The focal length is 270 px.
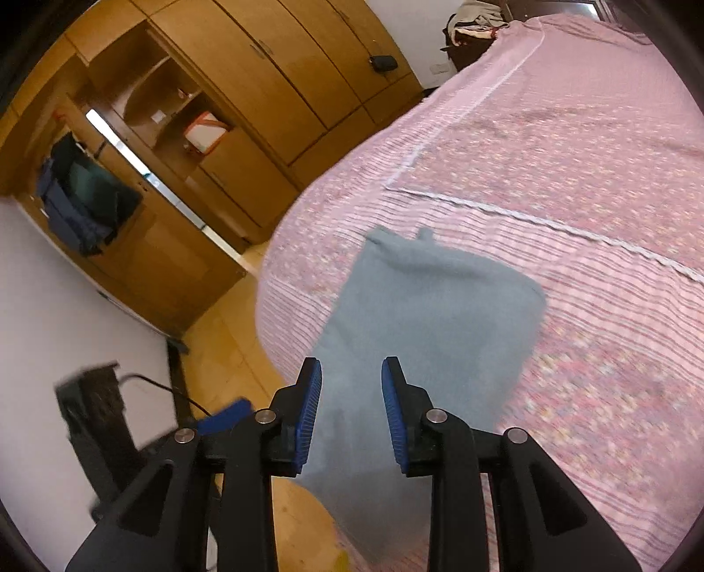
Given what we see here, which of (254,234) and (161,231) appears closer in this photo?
(161,231)

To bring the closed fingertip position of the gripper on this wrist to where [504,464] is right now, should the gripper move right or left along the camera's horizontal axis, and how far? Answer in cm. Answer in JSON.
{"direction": "right", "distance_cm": 4.5}

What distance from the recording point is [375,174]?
0.356m

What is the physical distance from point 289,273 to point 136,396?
4.598 feet

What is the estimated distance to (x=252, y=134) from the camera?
142.7 centimetres

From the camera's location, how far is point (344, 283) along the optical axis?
26.9 centimetres

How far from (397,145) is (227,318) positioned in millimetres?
1636

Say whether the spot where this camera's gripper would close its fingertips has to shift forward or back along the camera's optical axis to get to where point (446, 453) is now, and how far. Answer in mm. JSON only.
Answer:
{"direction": "back", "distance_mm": 66}

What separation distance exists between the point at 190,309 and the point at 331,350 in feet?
6.552

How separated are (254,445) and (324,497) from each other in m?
0.136

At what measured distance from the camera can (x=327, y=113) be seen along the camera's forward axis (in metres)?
1.641

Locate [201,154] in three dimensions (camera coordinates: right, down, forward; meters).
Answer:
(-1.006, -0.971, 1.458)

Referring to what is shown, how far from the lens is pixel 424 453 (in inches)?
2.70

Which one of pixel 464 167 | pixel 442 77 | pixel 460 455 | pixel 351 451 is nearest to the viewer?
pixel 460 455

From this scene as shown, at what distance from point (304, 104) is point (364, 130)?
0.574 meters

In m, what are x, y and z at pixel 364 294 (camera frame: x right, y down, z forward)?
(0.013, -0.003, 0.243)

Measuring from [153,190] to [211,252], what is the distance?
2.050ft

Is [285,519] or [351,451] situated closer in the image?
[351,451]

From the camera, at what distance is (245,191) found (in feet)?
5.327

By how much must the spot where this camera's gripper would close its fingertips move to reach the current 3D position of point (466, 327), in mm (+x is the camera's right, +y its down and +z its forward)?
(77, -17, 41)

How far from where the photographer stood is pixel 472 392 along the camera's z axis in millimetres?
149

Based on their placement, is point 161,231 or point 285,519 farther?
point 161,231

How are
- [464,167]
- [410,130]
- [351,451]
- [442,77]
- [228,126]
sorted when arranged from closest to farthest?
1. [351,451]
2. [464,167]
3. [410,130]
4. [228,126]
5. [442,77]

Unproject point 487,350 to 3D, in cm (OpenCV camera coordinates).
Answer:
(8.7, 3.3, 15.5)

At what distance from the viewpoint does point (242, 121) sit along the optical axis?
1331 mm

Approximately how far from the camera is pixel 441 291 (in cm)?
19.6

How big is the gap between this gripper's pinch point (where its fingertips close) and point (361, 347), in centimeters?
8.8
